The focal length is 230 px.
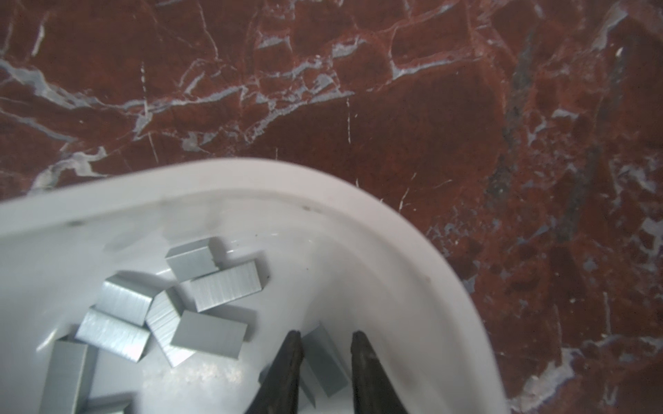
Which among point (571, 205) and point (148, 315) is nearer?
point (148, 315)

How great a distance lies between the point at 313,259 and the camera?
4.13 inches

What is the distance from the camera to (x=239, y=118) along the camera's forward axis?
109mm

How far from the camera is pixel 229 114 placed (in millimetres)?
109

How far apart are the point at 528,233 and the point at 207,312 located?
0.515ft

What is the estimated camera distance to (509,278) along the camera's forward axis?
116mm

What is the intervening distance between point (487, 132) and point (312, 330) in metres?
0.125

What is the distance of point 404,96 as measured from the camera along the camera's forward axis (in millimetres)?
117

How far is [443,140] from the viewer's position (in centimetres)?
11.7

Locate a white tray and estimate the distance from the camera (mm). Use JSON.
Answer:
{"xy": [323, 186], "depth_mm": 47}

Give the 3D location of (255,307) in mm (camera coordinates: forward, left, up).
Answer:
(102, 30, -40)

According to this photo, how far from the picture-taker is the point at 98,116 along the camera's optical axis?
0.343 feet

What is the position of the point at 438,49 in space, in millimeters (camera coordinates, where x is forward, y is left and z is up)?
(119, -59, 76)

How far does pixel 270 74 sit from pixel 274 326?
10.9 cm

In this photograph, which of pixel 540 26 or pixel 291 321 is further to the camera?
pixel 540 26

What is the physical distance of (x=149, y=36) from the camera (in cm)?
10.8

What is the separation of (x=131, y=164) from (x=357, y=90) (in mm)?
109
